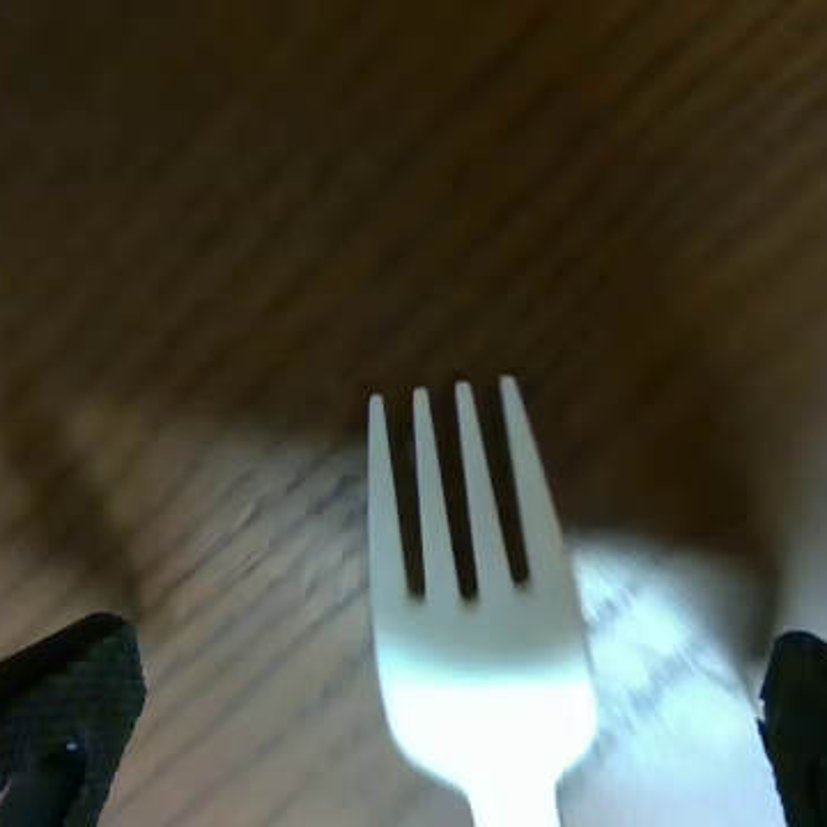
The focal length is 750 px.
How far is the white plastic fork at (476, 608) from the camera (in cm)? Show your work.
Actual size ≈ 2.4 cm
Endpoints: (373, 624), (576, 594)
Apparent size = √((576 - 373)² + (624 - 594)²) = 205 px
Depth = focal length × actual size / apparent size = 750 × 2.4 / 205 = 8.8 cm
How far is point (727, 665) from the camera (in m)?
0.100
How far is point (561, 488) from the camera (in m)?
0.092
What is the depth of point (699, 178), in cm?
7.8
